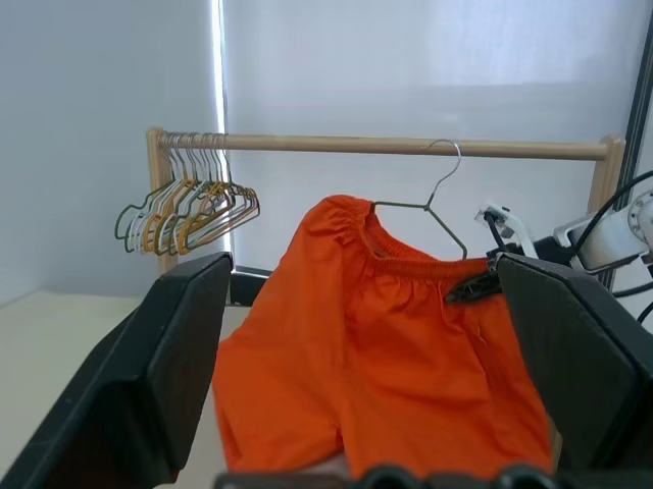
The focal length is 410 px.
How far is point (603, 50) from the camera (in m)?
0.985
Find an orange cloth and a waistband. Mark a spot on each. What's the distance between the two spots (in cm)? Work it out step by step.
Orange cloth: at (350, 357), depth ≈ 45.0 cm
Waistband: at (398, 259), depth ≈ 45.3 cm
Difference in the image plane ≈ 12.1 cm
Depth difference = 45.3 - 45.0 = 0.3 cm
Distance = √(difference in the image plane² + depth difference²) = √(12.1² + 0.3²) = 12.1 cm
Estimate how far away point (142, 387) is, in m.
0.061
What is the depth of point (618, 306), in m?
0.070
